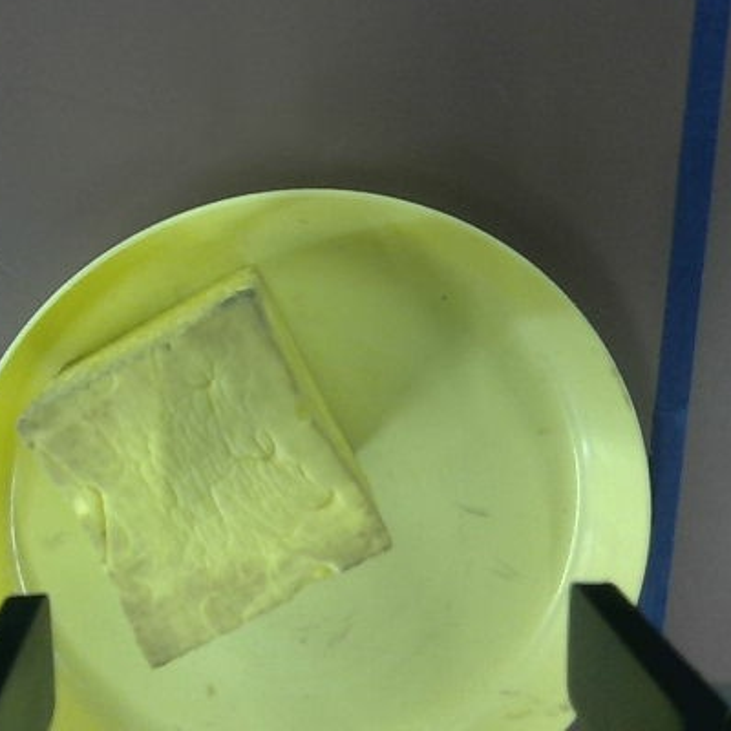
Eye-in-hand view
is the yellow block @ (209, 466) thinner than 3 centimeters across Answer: no
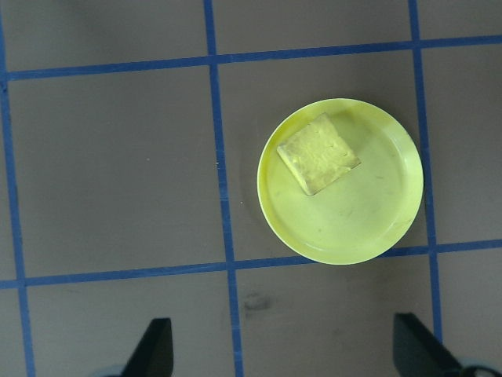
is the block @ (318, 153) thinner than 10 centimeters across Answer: yes
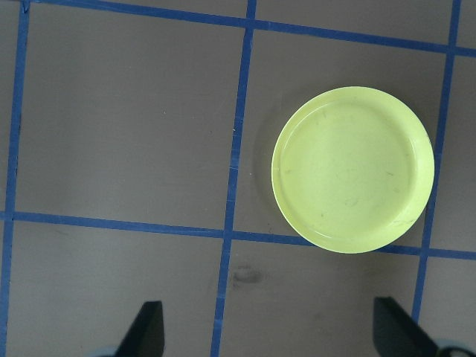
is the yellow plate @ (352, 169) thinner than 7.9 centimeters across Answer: no
